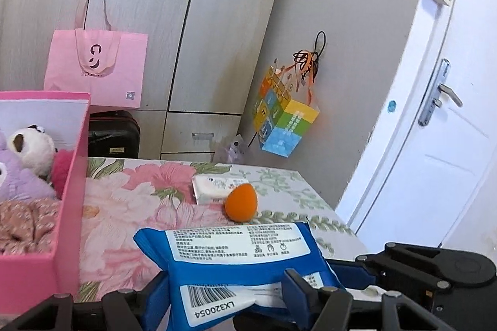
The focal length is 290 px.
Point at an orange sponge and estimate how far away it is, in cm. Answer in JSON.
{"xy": [241, 201], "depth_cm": 35.6}
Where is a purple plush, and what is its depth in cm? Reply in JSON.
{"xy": [10, 178], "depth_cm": 24.2}
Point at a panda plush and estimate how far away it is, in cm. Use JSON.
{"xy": [31, 151], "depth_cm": 27.9}
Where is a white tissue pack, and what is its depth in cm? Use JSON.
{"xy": [212, 188], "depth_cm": 38.8}
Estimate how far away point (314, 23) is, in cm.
82.2
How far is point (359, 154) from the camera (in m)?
0.714
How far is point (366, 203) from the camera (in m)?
0.829
